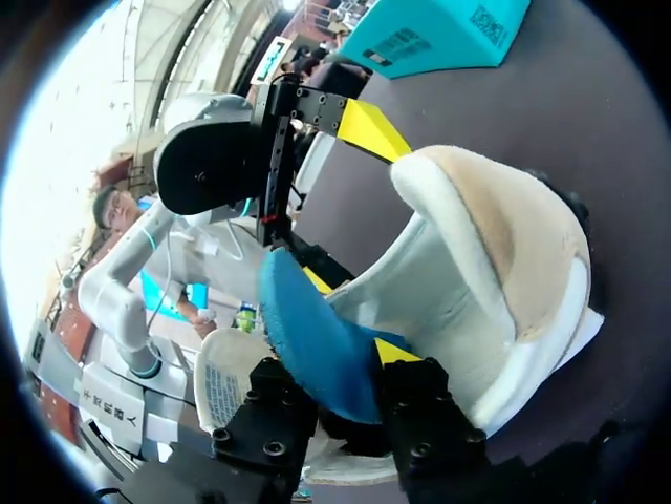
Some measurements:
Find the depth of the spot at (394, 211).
10.4 in.

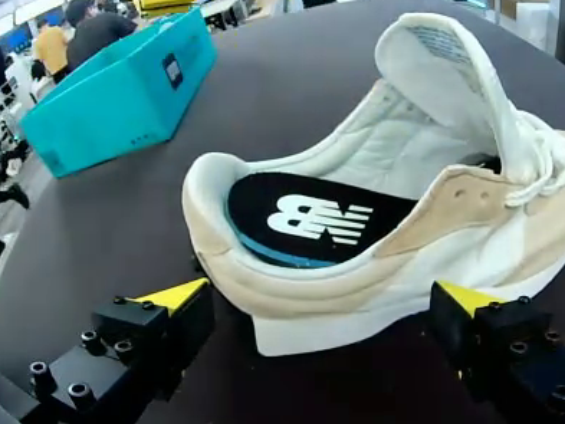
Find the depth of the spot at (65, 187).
17.4 in.

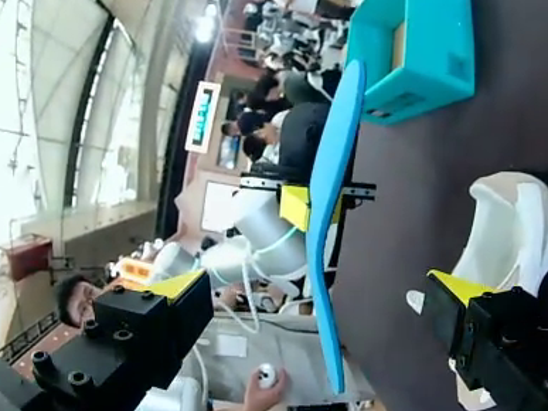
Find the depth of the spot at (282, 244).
18.7 in.

